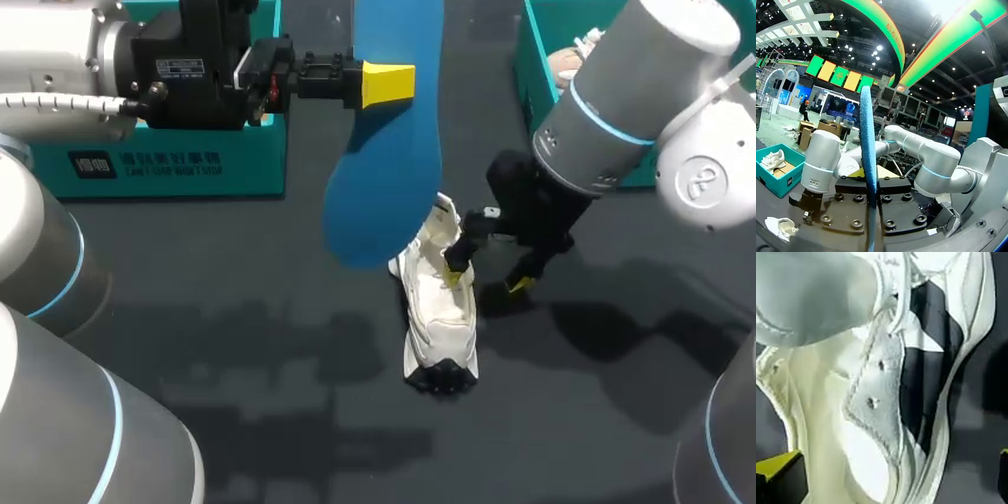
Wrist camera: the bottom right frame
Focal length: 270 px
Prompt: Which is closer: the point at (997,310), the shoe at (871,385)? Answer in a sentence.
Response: Between the point at (997,310) and the shoe at (871,385), the lens is nearest to the shoe at (871,385).

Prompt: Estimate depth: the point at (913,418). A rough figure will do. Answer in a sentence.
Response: The camera depth at the point at (913,418) is 13 cm.

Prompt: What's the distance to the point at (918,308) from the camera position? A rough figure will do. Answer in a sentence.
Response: Seen from the camera, the point at (918,308) lies at a depth of 13 cm.

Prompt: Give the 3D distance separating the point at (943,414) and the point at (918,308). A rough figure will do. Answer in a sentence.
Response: In the real scene, the point at (943,414) and the point at (918,308) are separated by 8 cm, point to point.

